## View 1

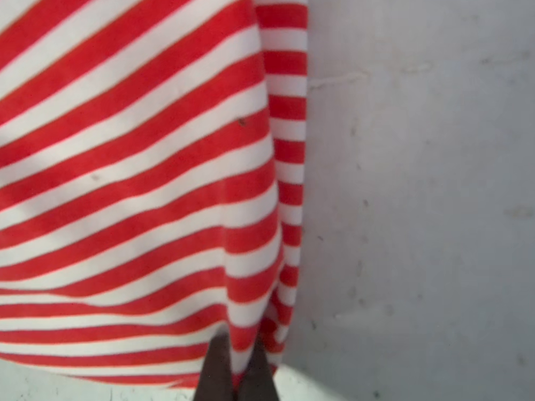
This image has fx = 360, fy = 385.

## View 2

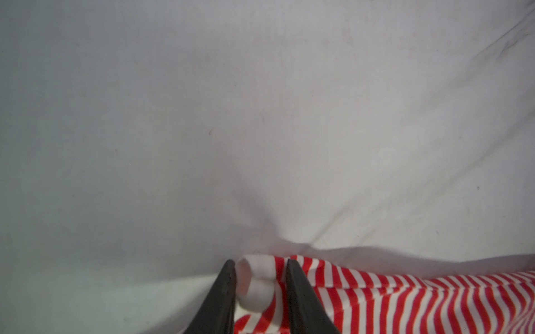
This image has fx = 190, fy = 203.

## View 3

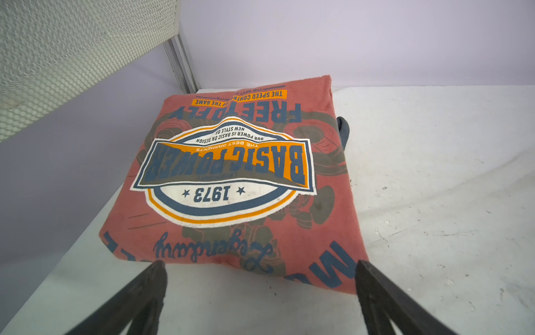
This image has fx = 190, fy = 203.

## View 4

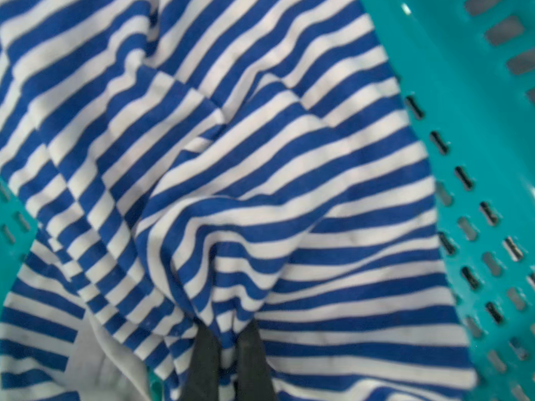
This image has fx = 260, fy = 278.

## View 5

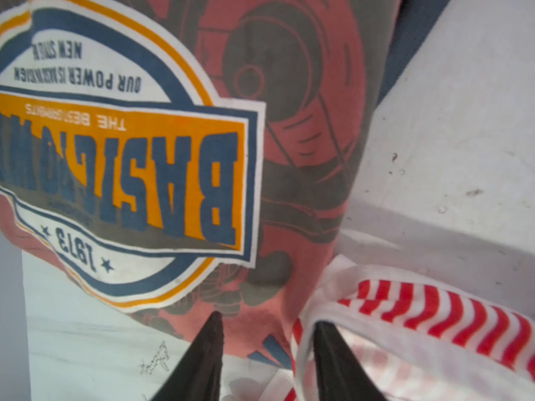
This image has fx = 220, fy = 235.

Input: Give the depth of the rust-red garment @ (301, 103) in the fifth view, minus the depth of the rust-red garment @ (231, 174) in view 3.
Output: -102mm
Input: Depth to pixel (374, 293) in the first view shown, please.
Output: ~91mm
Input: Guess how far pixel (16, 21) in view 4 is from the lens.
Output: ~60mm
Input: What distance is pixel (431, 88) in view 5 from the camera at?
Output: ~97mm
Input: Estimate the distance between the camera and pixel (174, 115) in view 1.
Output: ~81mm
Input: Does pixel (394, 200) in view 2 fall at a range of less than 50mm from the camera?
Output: No
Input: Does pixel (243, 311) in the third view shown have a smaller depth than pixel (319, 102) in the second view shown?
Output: No
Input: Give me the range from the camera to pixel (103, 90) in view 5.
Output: ~87mm
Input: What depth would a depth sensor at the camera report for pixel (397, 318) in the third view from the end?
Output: ~67mm
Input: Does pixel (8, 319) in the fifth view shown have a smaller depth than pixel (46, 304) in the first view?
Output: No
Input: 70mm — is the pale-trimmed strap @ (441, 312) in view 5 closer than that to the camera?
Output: No
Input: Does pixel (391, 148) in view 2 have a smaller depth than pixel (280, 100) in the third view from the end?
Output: Yes
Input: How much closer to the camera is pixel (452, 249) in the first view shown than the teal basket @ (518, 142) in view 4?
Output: 23mm
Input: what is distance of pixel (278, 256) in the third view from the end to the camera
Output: ~137mm
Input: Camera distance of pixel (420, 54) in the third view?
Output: ~329mm
